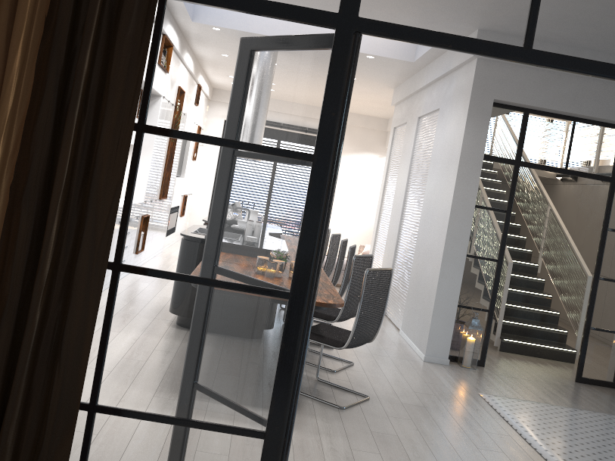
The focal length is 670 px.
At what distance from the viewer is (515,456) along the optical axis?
4.55 meters

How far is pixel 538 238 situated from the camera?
9723 mm

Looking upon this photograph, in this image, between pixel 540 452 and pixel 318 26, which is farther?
pixel 540 452

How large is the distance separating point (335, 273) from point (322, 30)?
505 cm

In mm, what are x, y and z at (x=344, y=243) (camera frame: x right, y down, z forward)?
(415, 142, 7565)

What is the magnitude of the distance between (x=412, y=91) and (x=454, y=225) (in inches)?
127

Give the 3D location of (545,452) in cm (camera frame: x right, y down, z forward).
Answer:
(161, 150, 468)

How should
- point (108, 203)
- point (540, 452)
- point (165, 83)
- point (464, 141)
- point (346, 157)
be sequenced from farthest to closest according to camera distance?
point (346, 157) > point (464, 141) > point (540, 452) > point (165, 83) > point (108, 203)

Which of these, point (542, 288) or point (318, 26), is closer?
point (318, 26)

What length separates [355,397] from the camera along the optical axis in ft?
17.1

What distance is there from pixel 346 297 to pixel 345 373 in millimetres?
659

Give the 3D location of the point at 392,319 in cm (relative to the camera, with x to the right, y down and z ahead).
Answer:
(108, 112, 864)

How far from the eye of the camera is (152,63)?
2.39 metres

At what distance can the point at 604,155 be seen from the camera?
6997mm

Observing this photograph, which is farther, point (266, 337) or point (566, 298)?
point (566, 298)

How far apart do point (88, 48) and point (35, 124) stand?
0.29 metres

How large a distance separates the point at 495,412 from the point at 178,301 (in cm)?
379

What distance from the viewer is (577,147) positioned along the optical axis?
22.9 feet

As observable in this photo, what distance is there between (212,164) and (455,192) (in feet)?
15.3

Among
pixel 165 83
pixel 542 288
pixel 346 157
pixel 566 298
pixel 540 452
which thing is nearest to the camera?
pixel 165 83

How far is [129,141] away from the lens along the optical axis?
202 centimetres

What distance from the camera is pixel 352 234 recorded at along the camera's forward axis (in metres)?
15.1

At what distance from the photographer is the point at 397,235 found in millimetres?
9091
